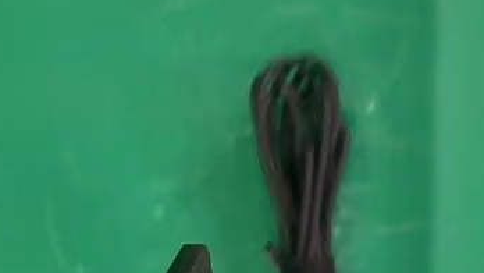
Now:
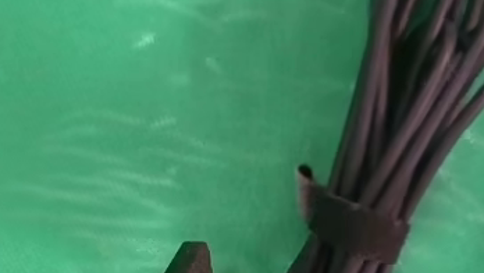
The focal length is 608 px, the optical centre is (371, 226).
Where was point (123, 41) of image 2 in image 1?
[146, 210]
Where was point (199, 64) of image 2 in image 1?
[191, 207]
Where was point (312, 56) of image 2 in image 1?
[249, 179]
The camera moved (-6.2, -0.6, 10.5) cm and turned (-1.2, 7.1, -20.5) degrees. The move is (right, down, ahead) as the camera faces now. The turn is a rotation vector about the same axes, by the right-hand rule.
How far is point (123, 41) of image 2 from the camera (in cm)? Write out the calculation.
In image 1: (146, 210)
Lens distortion: small
Corrected for the turn = (146, 210) rotated by (1.2, -7.1, 20.5) degrees = (81, 100)
Shift in y = 100 - 41 = 59 px
Pixels from centre = 100 - 226 = -126 px
Depth = (focal length × move down - pixels from centre × move ahead) / shift = (608 × (-0.6) - (-126) × 10.5) / 59 = (-364.8 - (-1323)) / 59 = 958.2 / 59 = 16.2 cm
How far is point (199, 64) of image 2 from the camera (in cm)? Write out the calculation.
In image 1: (191, 207)
Lens distortion: small
Corrected for the turn = (191, 207) rotated by (1.2, -7.1, 20.5) degrees = (128, 115)
Shift in x = 128 - 199 = -71 px
Pixels from centre = 128 - 371 = -243 px
Depth = (focal length × move right - pixels from centre × move ahead) / shift = (608 × (-6.2) - (-243) × 10.5) / (-71) = (-3769.6 - (-2551.5)) / (-71) = -1218.1 / (-71) = 17.2 cm
